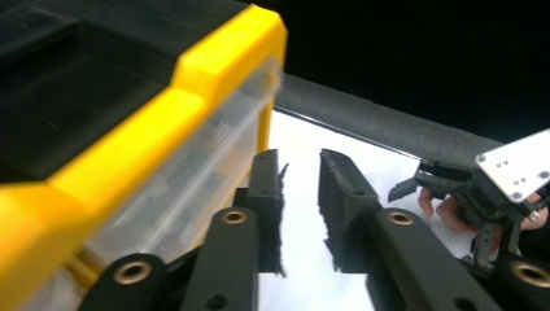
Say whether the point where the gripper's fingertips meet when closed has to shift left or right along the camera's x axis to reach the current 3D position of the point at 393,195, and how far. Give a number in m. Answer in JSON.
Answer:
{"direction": "right", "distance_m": 0.138}

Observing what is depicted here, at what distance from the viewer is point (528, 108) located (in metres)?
1.179

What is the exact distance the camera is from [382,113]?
147.8 cm

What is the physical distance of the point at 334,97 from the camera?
153.0cm

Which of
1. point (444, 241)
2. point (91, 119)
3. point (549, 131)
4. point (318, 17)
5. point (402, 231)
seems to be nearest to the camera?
point (402, 231)

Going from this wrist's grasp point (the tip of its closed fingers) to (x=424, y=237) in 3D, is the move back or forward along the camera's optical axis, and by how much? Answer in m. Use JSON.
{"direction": "back", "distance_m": 0.051}

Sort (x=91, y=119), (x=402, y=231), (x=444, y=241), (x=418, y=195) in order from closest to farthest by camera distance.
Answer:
(x=402, y=231)
(x=91, y=119)
(x=444, y=241)
(x=418, y=195)

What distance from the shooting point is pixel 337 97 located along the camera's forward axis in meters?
1.532

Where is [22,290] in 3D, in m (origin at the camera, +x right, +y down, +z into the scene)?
(-0.054, 0.029, 0.060)

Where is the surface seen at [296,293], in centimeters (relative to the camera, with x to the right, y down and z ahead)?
(2.7, 17.2, 35.0)

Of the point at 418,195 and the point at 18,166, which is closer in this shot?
the point at 18,166

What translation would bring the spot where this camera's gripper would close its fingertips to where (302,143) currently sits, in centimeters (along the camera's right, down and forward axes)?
(4.2, -3.0, 40.4)

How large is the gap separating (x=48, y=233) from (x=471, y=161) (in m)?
1.554

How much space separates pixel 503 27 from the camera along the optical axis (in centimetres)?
101.1

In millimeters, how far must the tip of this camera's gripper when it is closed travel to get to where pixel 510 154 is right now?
279

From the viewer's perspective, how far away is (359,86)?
1445 millimetres

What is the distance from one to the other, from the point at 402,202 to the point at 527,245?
15.6 centimetres

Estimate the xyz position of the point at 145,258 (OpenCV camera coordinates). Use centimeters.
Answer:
(-2.8, 2.2, 6.0)

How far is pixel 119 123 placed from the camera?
89 millimetres

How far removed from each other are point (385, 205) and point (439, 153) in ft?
3.445

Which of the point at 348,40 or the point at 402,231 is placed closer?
the point at 402,231

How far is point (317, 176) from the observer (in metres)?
0.471

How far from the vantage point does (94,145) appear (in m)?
0.082

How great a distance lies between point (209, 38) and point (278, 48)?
45 millimetres

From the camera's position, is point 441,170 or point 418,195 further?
point 418,195

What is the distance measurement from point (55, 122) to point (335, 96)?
154.1 centimetres

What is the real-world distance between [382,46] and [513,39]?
45.7 cm
